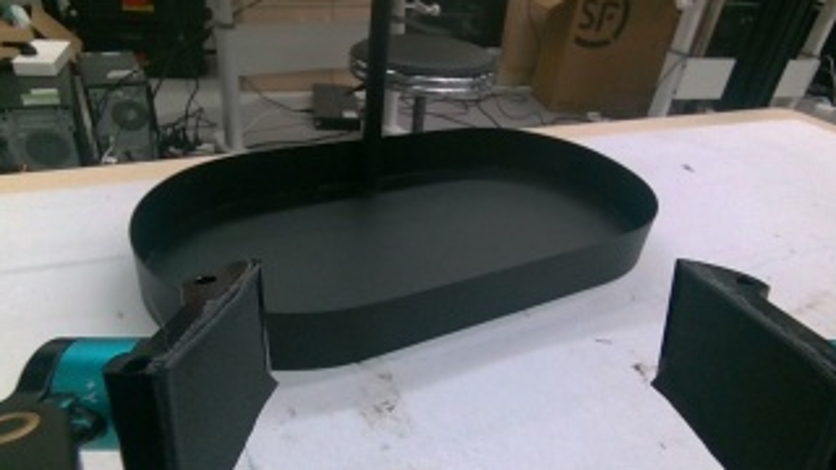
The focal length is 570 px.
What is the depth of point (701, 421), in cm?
9.5
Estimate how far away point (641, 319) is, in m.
0.287
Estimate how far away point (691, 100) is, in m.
2.149
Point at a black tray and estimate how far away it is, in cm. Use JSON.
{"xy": [502, 218], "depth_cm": 35.7}
